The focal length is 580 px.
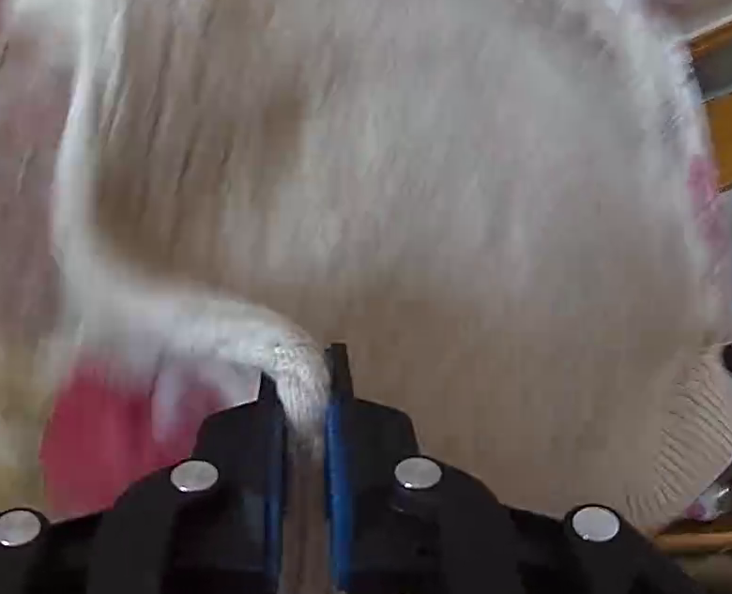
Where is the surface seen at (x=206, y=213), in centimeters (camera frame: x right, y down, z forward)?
(-4.5, -2.3, 15.7)

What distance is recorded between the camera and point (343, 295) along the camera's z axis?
7.26 inches

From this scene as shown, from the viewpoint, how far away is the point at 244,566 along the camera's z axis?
6.8 centimetres

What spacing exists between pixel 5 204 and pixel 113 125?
3.7cm

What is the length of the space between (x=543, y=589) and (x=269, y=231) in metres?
0.127

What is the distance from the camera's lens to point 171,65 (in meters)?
0.153

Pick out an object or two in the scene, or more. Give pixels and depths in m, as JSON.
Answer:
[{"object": "small cream ribbed knit garment", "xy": [366, 99], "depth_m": 0.209}]

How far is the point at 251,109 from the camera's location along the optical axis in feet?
0.561

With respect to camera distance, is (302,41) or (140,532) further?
(302,41)

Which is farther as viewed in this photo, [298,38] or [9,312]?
[298,38]

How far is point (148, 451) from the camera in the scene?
0.132 metres

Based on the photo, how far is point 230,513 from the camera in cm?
7.6

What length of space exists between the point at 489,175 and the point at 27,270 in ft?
0.642

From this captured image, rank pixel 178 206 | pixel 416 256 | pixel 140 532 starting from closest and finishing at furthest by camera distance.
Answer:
1. pixel 140 532
2. pixel 178 206
3. pixel 416 256

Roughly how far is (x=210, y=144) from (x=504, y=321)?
0.460ft

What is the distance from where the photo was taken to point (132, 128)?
0.468ft

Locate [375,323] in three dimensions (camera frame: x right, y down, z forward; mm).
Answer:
(3, 9, 191)

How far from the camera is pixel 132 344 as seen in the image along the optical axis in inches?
5.27
